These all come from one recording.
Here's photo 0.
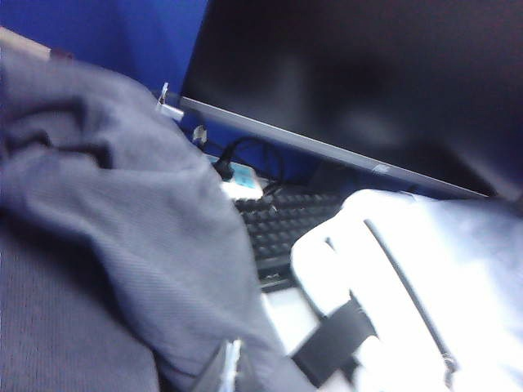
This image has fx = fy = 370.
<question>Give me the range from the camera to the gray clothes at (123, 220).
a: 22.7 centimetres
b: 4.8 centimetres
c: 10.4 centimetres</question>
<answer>a</answer>
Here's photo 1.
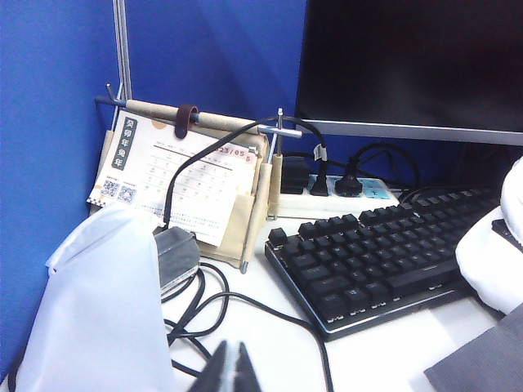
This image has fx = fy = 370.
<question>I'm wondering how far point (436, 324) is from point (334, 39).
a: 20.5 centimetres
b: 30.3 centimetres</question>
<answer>b</answer>
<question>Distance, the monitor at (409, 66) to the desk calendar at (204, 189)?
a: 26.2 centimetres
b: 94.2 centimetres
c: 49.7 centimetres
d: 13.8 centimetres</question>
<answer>a</answer>
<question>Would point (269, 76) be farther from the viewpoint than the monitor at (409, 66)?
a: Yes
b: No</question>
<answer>a</answer>
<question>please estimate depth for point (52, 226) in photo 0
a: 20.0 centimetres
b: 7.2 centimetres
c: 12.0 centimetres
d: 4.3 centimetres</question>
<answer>a</answer>
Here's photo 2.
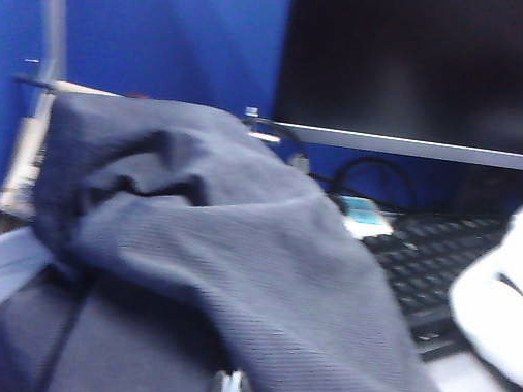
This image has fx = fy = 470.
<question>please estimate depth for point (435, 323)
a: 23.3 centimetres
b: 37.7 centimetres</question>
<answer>b</answer>
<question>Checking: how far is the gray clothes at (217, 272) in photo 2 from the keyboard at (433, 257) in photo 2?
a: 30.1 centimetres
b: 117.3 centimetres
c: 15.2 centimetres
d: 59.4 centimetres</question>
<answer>a</answer>
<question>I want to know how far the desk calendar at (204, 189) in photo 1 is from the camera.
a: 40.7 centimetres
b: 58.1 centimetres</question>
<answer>a</answer>
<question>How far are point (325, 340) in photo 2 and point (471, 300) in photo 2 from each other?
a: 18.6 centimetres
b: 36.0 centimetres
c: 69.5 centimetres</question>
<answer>a</answer>
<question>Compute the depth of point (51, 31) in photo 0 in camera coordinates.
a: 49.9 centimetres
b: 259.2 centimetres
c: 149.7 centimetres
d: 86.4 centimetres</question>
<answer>a</answer>
